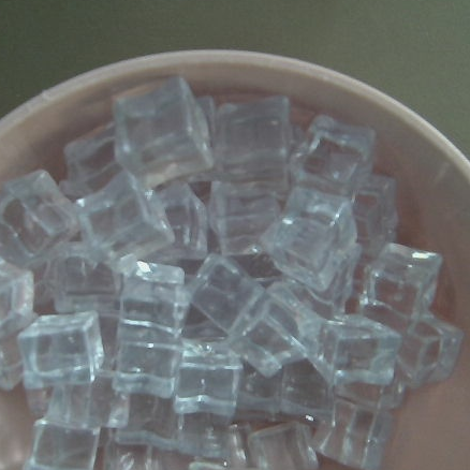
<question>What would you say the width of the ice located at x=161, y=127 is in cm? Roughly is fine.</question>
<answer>3 cm</answer>
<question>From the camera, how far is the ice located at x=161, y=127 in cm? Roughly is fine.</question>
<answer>14 cm</answer>
